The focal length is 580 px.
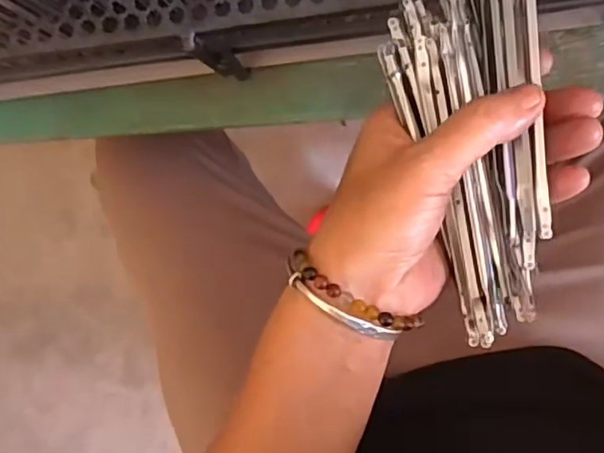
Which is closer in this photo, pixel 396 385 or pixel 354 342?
pixel 354 342

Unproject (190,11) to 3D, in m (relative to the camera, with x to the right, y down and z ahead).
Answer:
(-0.055, -0.106, 0.285)

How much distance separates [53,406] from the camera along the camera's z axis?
1.057m

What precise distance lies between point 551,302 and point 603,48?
165mm

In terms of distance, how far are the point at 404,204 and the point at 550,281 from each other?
0.709ft

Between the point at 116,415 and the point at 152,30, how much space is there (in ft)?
2.996

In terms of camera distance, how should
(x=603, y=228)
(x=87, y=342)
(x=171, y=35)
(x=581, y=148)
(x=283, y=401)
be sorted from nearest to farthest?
1. (x=581, y=148)
2. (x=283, y=401)
3. (x=171, y=35)
4. (x=603, y=228)
5. (x=87, y=342)

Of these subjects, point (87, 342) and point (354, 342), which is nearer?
point (354, 342)

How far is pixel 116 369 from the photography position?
1039 mm

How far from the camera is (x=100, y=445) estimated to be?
3.487 ft

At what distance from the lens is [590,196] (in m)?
0.410

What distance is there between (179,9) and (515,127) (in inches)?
6.75

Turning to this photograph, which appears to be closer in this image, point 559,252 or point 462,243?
point 462,243

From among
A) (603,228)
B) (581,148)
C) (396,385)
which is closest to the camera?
(581,148)

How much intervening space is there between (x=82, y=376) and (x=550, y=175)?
3.229 feet

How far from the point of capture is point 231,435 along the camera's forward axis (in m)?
0.270

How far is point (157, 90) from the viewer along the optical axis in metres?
0.370

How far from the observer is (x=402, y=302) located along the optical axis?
241mm

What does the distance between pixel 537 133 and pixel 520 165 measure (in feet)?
0.050

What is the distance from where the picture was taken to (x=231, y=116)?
37.8 centimetres

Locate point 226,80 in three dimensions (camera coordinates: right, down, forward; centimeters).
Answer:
(-4.8, -9.2, 36.5)

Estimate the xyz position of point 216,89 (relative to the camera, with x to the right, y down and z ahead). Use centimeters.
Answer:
(-5.4, -8.7, 36.8)

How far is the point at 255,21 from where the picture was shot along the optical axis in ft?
0.919
